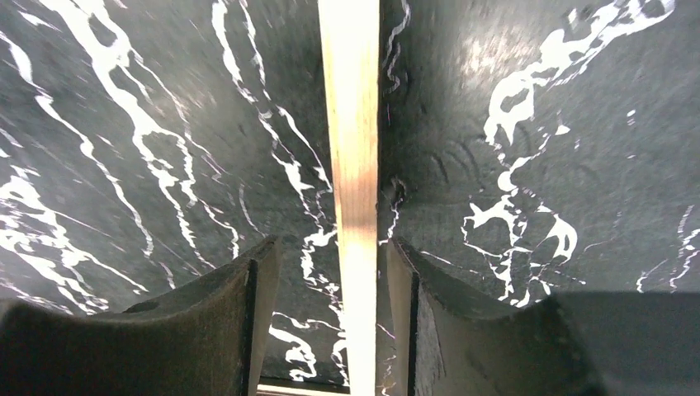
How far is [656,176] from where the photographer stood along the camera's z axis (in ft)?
0.46

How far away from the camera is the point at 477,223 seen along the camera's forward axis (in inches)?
6.56

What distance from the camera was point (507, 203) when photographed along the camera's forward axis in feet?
0.52

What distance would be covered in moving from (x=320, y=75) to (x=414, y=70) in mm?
34

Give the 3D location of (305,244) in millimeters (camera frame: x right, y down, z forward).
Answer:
(-24, 23, 189)

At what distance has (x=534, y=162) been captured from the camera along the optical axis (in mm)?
143

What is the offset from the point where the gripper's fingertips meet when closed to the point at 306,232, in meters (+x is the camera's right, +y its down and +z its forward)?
(-0.015, -0.002, 0.034)

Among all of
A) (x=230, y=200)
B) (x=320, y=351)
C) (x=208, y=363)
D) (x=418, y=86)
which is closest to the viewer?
(x=208, y=363)

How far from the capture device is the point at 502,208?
0.523ft

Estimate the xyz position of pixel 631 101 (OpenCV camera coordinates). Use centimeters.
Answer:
(9.8, -3.5, 12.4)

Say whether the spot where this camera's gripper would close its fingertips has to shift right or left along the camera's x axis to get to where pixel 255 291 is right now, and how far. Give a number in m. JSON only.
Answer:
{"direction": "left", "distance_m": 0.021}

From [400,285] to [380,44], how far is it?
0.264 feet

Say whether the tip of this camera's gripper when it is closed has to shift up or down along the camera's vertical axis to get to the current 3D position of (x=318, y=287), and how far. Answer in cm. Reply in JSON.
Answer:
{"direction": "down", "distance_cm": 3.3}

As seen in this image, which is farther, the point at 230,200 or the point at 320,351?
the point at 320,351

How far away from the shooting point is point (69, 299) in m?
0.26

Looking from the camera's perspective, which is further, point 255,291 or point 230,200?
point 230,200

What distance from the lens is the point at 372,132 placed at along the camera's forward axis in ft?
0.40

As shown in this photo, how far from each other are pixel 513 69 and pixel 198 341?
124 mm

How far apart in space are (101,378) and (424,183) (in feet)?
0.43

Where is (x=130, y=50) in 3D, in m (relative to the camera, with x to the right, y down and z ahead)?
(-0.083, -0.057, 0.134)

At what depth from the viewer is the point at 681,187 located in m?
0.14

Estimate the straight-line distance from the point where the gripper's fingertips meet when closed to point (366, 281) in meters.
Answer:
0.04

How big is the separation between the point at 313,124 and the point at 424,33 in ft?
0.18

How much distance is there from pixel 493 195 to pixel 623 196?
53 millimetres

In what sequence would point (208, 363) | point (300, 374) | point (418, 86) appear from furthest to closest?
1. point (300, 374)
2. point (418, 86)
3. point (208, 363)

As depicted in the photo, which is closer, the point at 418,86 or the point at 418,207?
the point at 418,86

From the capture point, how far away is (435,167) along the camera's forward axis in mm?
150
